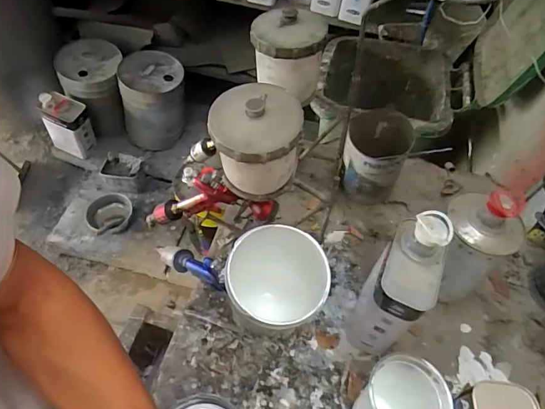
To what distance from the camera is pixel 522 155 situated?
40.47 inches

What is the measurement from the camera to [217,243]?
66.8 cm

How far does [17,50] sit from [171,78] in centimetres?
51.4

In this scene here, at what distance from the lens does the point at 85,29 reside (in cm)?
151.7

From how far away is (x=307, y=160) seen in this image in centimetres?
74.0

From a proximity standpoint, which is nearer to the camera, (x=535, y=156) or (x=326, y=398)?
(x=326, y=398)

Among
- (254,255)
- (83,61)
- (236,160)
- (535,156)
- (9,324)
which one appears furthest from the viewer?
(83,61)

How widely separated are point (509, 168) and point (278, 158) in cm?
90.2

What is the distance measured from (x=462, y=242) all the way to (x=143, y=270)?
121.0 cm

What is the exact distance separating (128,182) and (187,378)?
1132 millimetres

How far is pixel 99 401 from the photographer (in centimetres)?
32.0

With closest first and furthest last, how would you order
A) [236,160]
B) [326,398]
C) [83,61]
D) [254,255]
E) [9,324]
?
[9,324], [236,160], [254,255], [326,398], [83,61]

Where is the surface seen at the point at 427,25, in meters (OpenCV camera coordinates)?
(0.506, -0.585, 1.317)

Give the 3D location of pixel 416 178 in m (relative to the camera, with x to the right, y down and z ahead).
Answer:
(0.266, -0.049, 0.755)

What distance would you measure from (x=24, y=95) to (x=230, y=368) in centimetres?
135.0

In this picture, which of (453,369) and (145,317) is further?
(145,317)

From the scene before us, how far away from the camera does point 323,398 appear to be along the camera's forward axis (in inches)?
21.49

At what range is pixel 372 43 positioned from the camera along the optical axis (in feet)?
4.274

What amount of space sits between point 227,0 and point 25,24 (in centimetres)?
69.4

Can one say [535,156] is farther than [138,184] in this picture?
No

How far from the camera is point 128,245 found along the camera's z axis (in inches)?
58.42

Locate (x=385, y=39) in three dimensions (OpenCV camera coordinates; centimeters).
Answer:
(38.6, -56.4, 137.2)

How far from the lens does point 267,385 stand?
21.38 inches
